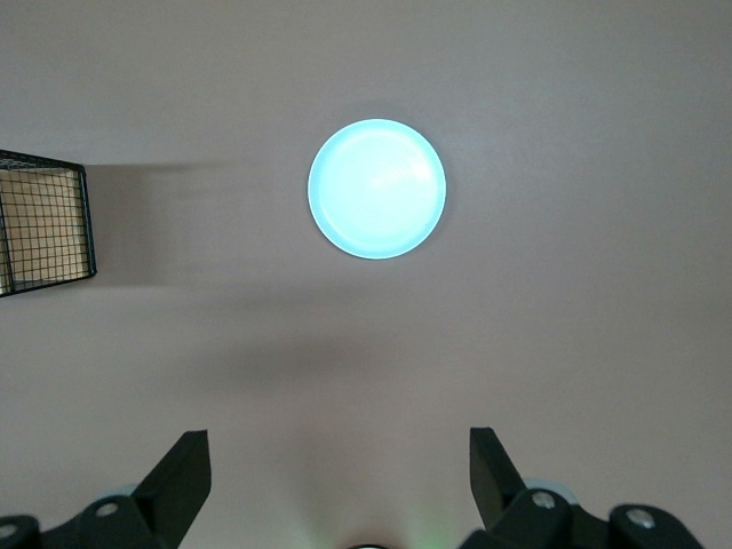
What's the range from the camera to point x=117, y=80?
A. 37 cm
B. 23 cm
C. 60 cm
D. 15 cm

C. 60 cm

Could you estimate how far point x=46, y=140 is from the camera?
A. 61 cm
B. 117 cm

A. 61 cm

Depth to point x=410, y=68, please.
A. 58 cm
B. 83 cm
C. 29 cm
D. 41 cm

A. 58 cm

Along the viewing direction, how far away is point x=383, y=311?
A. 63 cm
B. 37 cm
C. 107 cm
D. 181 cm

A. 63 cm

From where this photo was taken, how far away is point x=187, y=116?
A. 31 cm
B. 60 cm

B. 60 cm

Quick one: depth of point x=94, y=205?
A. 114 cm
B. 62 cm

B. 62 cm

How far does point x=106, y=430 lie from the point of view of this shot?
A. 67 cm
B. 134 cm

A. 67 cm

